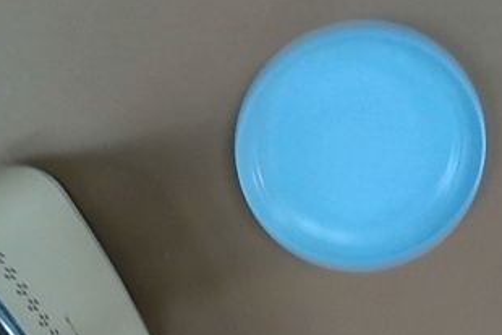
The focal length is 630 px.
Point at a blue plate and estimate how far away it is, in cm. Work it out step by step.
Pixel: (360, 125)
Edges: (235, 145), (484, 145)
Span in the image = 484 − 235 = 249 px
Real span ≈ 20.1 cm
Distance from the camera = focal length × real span ÷ span in the image = 630 × 20.1 ÷ 249 = 50.9 cm
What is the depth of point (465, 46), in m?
0.492
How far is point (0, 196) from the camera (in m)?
0.466
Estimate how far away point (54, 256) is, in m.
0.477
